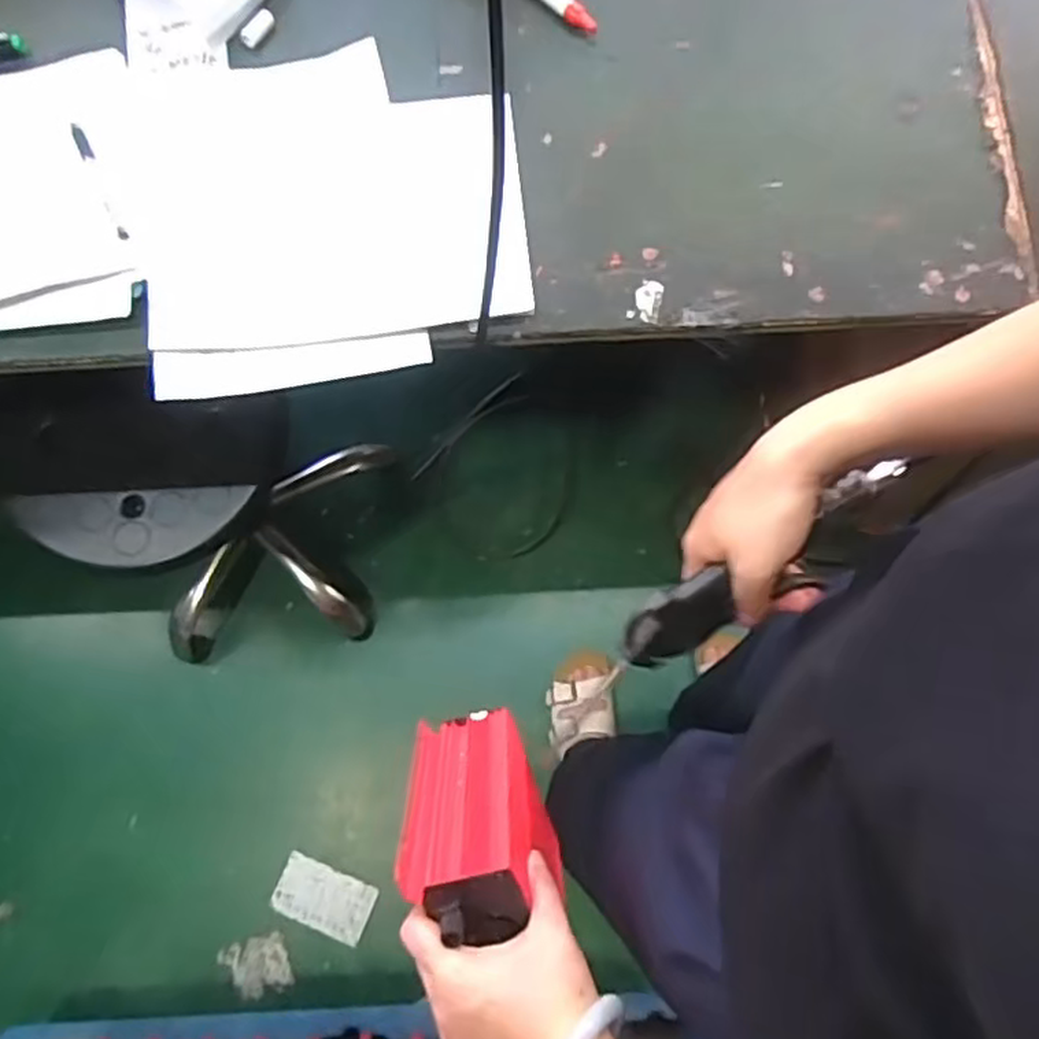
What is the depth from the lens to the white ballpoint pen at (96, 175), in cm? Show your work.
Edges: (74, 122), (124, 241)
True span parallel to the image plane ≈ 10.2 cm
Span in pixels = sqrt((124 - 74)^2 + (241 - 122)^2) = 129 px
Focal length ≈ 810 px
Distance from the camera = focal length * true span / span in pixels = 810 * 10.2 / 129 = 64.0 cm
